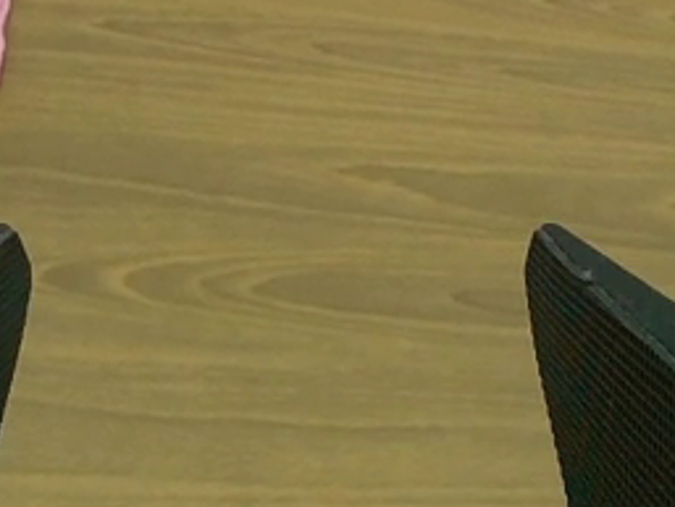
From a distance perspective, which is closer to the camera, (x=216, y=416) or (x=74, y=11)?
(x=216, y=416)

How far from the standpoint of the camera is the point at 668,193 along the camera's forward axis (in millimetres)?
571

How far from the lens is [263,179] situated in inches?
19.91

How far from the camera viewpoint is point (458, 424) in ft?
1.48

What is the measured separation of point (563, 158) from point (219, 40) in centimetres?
20.1

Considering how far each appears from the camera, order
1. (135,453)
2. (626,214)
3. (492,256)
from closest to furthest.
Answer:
(135,453)
(492,256)
(626,214)

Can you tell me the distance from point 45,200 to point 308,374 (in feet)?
0.47

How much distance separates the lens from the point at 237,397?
1.418 feet

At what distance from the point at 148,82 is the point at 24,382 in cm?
18.1

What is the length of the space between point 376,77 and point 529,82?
0.314ft

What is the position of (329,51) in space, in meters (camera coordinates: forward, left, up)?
(0.576, 0.005, 0.115)

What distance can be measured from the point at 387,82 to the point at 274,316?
175 mm

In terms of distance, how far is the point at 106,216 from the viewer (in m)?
0.47

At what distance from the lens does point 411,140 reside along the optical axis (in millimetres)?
547

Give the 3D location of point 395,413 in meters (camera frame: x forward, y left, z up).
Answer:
(0.445, -0.024, -0.066)

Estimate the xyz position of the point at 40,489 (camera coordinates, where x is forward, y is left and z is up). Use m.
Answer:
(0.390, 0.110, -0.086)

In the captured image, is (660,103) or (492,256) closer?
(492,256)

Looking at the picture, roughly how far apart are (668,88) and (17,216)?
39.7cm

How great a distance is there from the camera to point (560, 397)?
0.14 metres

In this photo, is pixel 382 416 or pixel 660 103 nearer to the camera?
pixel 382 416

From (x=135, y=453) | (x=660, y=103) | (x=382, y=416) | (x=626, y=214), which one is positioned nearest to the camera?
(x=135, y=453)

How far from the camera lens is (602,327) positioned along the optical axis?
0.12 m

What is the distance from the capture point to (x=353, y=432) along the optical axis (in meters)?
0.43
